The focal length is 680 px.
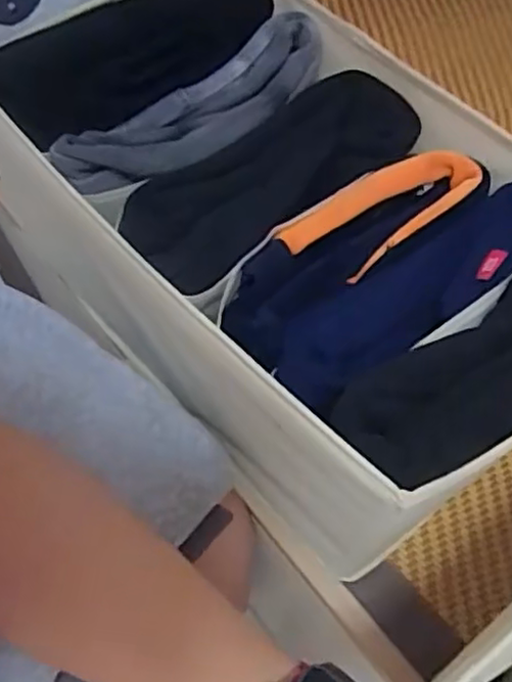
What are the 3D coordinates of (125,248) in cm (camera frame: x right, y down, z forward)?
(-7.5, -5.3, 39.1)

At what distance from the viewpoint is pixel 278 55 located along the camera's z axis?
0.49 meters

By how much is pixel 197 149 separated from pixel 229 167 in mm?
27

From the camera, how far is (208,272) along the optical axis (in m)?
0.43

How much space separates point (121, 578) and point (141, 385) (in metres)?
0.16

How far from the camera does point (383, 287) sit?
0.42 meters

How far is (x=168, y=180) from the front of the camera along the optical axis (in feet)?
1.51

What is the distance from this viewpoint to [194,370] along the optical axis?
43.0 cm

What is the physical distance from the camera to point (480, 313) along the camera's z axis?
408mm

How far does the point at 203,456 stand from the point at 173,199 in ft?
0.56

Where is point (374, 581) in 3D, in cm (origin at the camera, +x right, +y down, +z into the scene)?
(8.5, 17.1, 48.5)

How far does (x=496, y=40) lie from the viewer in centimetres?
83.9

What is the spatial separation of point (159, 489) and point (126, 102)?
26.4 cm

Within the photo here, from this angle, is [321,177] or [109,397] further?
[321,177]

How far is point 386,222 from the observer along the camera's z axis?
447 millimetres

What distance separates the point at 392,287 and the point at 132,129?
8.35 inches

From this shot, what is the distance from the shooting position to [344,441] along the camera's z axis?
33.1 centimetres

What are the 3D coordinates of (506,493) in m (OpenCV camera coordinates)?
(0.191, 0.115, 0.512)

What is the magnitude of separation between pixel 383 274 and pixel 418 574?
0.719ft
